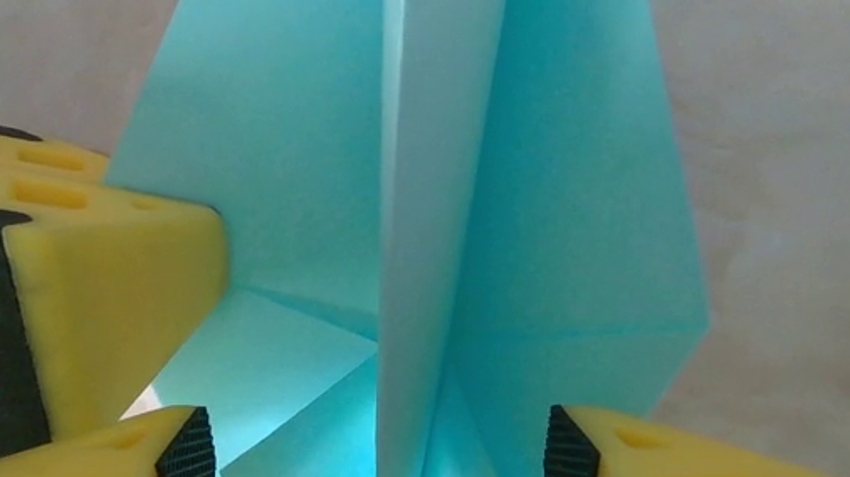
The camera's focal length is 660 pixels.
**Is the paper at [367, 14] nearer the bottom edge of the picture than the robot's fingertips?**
No

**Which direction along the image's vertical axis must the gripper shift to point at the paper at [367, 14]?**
Up

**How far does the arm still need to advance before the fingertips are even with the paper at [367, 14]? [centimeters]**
4.0 centimeters

